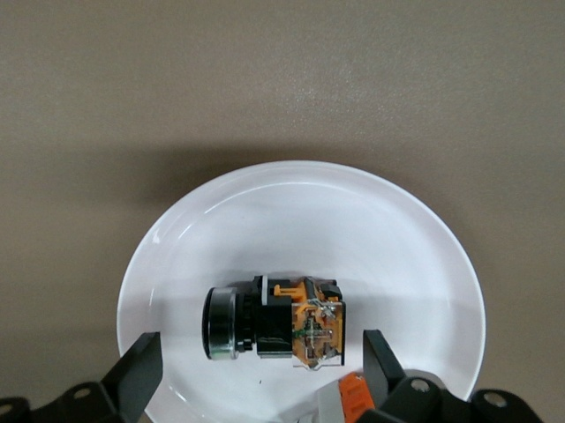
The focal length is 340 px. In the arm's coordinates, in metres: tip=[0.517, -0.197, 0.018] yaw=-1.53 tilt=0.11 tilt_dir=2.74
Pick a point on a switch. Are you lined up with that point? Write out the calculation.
Switch: at (274, 328)
Where the gripper would land: (262, 336)
Error right in the image ≈ 0.006 m
Error up in the image ≈ 0.008 m
Image right, in the arm's axes = (cos(yaw), sin(yaw)) = (cos(-1.53), sin(-1.53)) = (0.041, -0.999)
Image up, in the arm's axes = (-sin(yaw), cos(yaw)) = (0.999, 0.041)
Move = error right · image right + error up · image up = 0.006 · (0.041, -0.999) + 0.008 · (0.999, 0.041) = (0.008, -0.006) m
Goal = tip + move = (0.517, -0.197) + (0.008, -0.006) = (0.525, -0.203) m
Distance to move = √(0.008² + (-0.006)²) = 0.010 m
Lined up (within 0.02 m)? 0.010 < 0.02, so yes
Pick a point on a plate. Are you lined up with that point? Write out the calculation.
Plate: at (309, 211)
Where the gripper would land: (262, 336)
Error right in the image ≈ 0.023 m
Error up in the image ≈ 0.057 m
Image right, in the arm's axes = (cos(yaw), sin(yaw)) = (cos(-1.53), sin(-1.53)) = (0.041, -0.999)
Image up, in the arm's axes = (-sin(yaw), cos(yaw)) = (0.999, 0.041)
Move = error right · image right + error up · image up = 0.023 · (0.041, -0.999) + 0.057 · (0.999, 0.041) = (0.058, -0.021) m
Goal = tip + move = (0.517, -0.197) + (0.058, -0.021) = (0.575, -0.218) m
Distance to move = √(0.058² + (-0.021)²) = 0.062 m
Lined up (within 0.02 m)? 0.062 ≥ 0.02, so no
